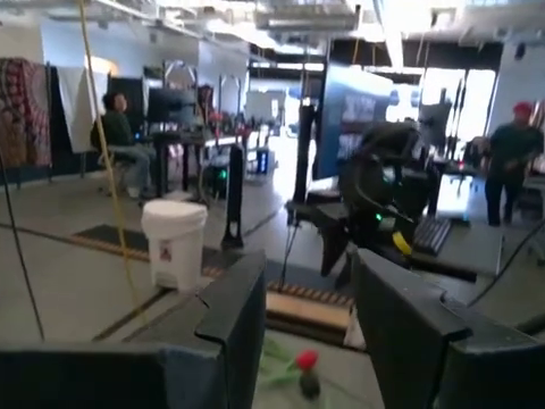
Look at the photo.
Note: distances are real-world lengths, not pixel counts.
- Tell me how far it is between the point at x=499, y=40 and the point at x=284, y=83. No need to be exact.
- Around 2.9 m.
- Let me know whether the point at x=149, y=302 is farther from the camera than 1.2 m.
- Yes
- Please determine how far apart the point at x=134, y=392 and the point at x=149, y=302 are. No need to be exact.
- Approximately 2.7 m.
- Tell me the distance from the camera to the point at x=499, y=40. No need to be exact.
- Depth: 4.7 m.
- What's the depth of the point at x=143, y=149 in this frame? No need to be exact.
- About 4.6 m from the camera.
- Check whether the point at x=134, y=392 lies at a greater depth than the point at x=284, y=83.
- No
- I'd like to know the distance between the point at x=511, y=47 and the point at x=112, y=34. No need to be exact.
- 5.4 m
